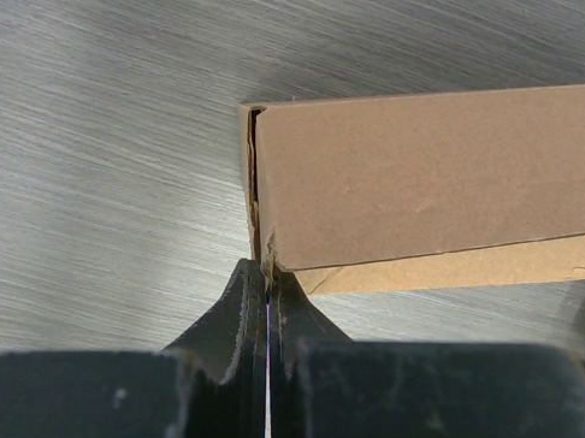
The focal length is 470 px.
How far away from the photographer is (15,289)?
32.9 cm

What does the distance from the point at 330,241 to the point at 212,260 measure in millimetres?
209

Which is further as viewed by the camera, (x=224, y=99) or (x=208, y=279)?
(x=208, y=279)

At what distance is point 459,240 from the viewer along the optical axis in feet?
0.501

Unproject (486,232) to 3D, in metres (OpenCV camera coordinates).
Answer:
(0.063, 0.004, 0.154)

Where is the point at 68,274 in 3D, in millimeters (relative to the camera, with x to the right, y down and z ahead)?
(-160, 40, 331)

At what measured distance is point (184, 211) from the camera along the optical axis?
0.329m

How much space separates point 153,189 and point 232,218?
58 mm

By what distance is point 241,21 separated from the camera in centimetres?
30.0

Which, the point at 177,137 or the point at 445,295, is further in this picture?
the point at 445,295

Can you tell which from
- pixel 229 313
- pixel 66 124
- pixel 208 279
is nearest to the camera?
pixel 229 313

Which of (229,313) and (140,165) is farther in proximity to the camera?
(140,165)

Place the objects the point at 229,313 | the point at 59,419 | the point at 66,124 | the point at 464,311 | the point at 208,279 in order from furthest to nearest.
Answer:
the point at 464,311, the point at 208,279, the point at 66,124, the point at 229,313, the point at 59,419

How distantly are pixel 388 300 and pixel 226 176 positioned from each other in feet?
0.511

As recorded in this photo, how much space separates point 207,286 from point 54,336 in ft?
0.391

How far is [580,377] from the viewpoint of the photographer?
0.114 ft

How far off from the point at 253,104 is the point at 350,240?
0.630 ft

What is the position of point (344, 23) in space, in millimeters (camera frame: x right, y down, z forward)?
(34, -128, 308)

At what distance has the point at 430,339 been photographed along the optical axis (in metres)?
0.382

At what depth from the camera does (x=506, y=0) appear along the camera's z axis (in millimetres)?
317

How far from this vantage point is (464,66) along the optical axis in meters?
0.326

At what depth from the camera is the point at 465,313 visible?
14.94 inches

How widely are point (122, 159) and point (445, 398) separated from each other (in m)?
0.312
